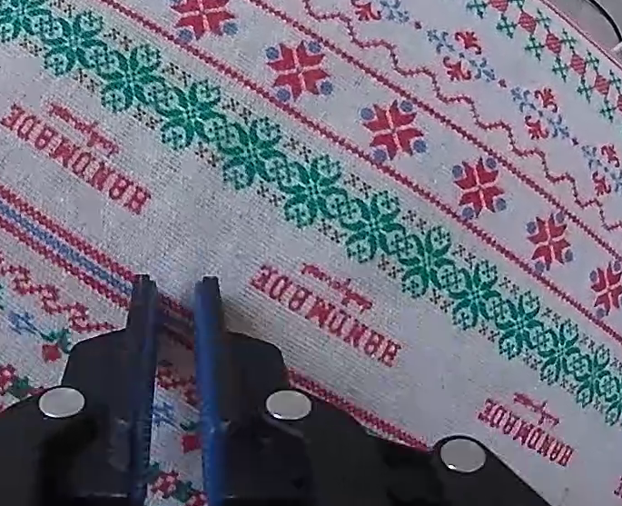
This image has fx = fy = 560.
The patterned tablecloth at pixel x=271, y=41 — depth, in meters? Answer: 0.136 meters
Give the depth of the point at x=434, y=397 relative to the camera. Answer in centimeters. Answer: 14.1 centimeters
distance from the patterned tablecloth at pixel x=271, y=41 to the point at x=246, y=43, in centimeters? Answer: 0.7 centimeters
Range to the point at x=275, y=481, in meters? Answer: 0.078 meters
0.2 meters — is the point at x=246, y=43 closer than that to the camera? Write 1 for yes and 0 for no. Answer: 1
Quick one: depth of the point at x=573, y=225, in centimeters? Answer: 15.7 centimeters
